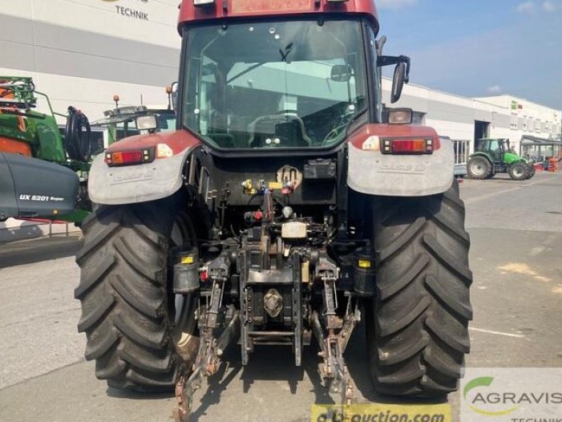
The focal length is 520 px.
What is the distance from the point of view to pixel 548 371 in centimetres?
379

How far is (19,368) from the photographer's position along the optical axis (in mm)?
3992

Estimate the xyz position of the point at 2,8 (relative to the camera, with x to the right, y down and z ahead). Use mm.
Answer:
(-6196, -4509, 11581)

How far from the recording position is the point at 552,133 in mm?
75788

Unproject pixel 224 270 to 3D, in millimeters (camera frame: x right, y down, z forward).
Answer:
(-352, 375, 3276)

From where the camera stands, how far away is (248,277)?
3.23m

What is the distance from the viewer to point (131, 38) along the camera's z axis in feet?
48.8

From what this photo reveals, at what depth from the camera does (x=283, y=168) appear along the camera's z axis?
3681mm

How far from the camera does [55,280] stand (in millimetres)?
7010

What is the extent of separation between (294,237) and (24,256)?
728cm

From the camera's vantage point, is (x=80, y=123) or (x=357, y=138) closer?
(x=357, y=138)

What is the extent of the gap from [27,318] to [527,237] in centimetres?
866

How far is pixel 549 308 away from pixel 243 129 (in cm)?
383

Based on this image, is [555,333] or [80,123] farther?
[80,123]

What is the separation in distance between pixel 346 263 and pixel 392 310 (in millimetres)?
502

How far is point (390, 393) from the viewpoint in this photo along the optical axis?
319 centimetres

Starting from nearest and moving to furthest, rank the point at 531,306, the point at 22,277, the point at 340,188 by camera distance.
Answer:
the point at 340,188 → the point at 531,306 → the point at 22,277

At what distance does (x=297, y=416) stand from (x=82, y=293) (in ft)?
4.90

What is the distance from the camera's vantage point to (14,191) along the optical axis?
7.51m

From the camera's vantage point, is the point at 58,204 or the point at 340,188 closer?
the point at 340,188

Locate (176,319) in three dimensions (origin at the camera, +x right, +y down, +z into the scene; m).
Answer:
(-0.72, 0.75, 3.61)

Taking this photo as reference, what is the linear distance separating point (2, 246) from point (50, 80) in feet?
15.0

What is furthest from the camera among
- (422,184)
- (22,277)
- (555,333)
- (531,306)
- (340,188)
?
(22,277)
